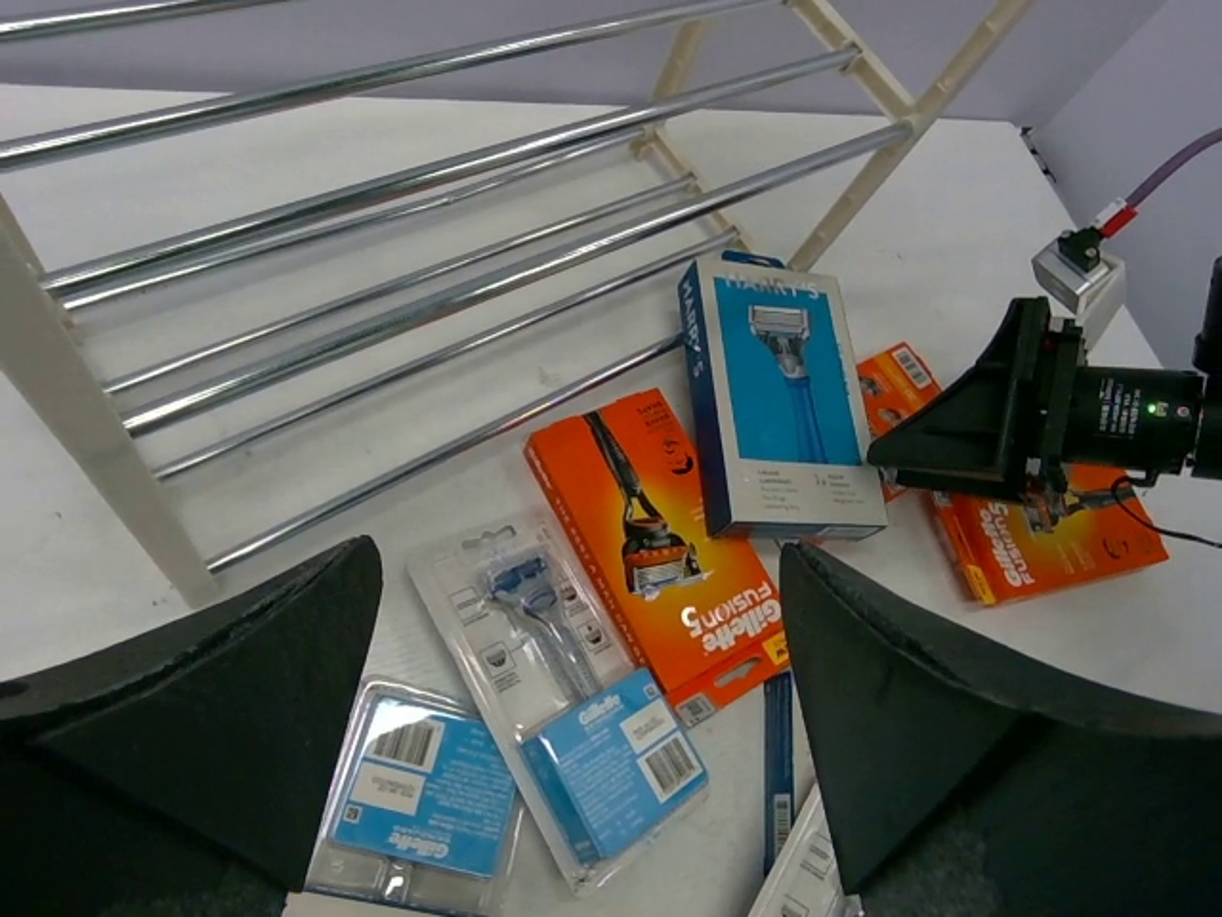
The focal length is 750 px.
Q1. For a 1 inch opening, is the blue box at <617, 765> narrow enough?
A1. no

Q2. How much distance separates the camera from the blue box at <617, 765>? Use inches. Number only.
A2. 15.2

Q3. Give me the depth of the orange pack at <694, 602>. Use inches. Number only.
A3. 17.7

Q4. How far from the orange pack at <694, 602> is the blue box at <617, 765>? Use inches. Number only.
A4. 4.2

